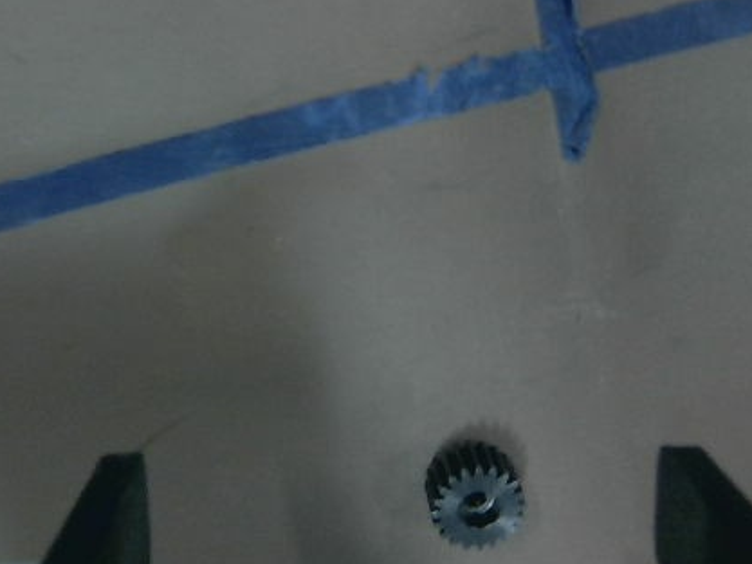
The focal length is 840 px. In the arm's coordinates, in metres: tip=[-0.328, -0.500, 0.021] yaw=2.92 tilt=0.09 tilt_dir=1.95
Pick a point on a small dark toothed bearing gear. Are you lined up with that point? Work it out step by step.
Small dark toothed bearing gear: at (476, 503)
Going straight down, the gripper lands at: (378, 391)
Gap right in the picture ≈ 0.023 m
Gap up in the picture ≈ -0.028 m
Picture right, in the arm's axes = (cos(yaw), sin(yaw)) = (cos(2.92), sin(2.92)) = (-0.976, 0.220)
Picture up, in the arm's axes = (-sin(yaw), cos(yaw)) = (-0.220, -0.976)
Move = gap right × picture right + gap up × picture up = 0.023 × (-0.976, 0.220) + (-0.028) × (-0.220, -0.976) = (-0.016, 0.032) m
Goal = tip + move = (-0.328, -0.500) + (-0.016, 0.032) = (-0.344, -0.468) m
Length of the move = √((-0.016)² + 0.032²) = 0.036 m
Lined up (within 0.02 m)? 0.036 ≥ 0.02, so no
